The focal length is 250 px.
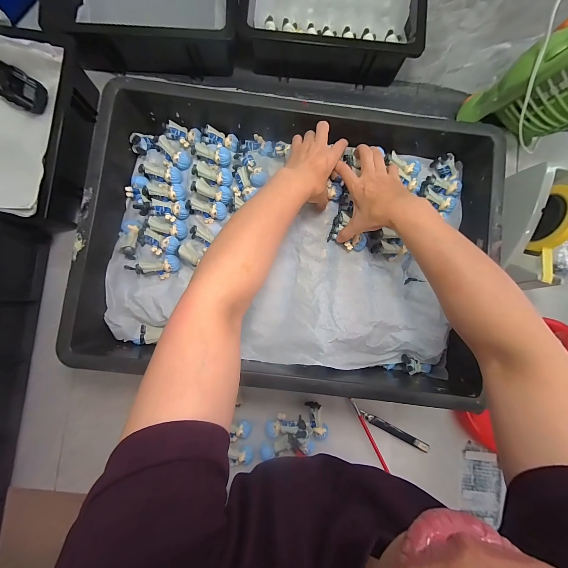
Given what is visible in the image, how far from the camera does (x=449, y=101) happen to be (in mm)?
513

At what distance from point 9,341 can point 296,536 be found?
0.521 m

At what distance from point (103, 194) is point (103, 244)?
7.3 cm

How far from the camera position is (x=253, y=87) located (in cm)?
51.3

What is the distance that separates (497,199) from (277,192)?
33.4cm

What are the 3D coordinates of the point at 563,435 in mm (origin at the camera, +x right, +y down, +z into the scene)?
(216, 117, 197)

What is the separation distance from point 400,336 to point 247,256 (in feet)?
0.986

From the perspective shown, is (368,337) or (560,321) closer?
(368,337)

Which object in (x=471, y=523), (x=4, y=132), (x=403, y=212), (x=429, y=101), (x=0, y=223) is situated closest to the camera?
(x=471, y=523)

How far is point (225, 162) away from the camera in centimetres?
41.7

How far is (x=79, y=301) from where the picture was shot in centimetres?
35.0

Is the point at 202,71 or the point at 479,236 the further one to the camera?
the point at 202,71

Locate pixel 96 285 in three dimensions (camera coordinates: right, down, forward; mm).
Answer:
(-272, 2, 369)

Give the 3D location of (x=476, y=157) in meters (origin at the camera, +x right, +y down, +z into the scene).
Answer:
(0.308, -0.203, 0.407)

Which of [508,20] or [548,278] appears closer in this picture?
[548,278]

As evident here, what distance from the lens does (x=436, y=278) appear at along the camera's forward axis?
0.293m

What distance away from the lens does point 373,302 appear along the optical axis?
41.7 centimetres

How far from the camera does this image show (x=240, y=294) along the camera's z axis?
233 mm

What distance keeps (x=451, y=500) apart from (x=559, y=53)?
2.319ft

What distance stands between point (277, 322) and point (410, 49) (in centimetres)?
51.5

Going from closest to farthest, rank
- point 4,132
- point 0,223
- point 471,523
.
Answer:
point 471,523
point 0,223
point 4,132

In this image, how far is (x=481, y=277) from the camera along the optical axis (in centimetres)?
26.1

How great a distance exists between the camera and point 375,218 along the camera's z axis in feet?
1.119
